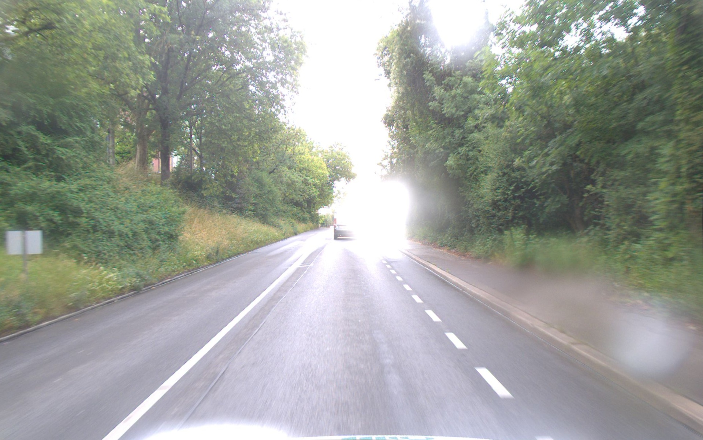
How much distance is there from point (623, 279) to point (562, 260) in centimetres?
320

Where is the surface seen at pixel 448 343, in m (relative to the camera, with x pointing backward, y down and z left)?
(-7.46, 1.52, -1.15)

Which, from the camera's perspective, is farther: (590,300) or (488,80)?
(488,80)

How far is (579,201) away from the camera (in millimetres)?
16994

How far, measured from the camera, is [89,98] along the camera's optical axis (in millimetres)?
17770

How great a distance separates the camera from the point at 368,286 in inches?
533

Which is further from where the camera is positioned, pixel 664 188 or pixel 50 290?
pixel 50 290

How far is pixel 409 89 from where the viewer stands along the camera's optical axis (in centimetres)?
2612

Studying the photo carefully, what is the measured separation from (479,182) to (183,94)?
1508 centimetres

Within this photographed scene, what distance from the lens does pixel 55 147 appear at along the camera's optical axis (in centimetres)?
1528

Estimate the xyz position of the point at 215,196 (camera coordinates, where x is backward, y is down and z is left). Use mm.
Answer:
(-39544, -1264, 9478)

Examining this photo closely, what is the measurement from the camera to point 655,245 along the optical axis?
9964mm

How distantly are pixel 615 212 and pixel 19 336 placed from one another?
11.0 meters

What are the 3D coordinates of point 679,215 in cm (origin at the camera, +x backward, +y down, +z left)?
(-1015, -2, -552)

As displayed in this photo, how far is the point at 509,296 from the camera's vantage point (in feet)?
36.3

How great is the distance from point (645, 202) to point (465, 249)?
11.5 m

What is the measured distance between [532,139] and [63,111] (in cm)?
1328

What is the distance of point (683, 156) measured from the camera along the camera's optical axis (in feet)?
29.6

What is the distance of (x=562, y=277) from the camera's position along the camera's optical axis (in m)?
12.3

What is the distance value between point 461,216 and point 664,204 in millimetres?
16579

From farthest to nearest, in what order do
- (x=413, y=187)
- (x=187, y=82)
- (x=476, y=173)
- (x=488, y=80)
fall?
(x=413, y=187) → (x=187, y=82) → (x=476, y=173) → (x=488, y=80)

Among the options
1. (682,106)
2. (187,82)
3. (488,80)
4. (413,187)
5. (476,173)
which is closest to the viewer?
(682,106)

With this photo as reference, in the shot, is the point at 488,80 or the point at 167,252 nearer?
the point at 488,80
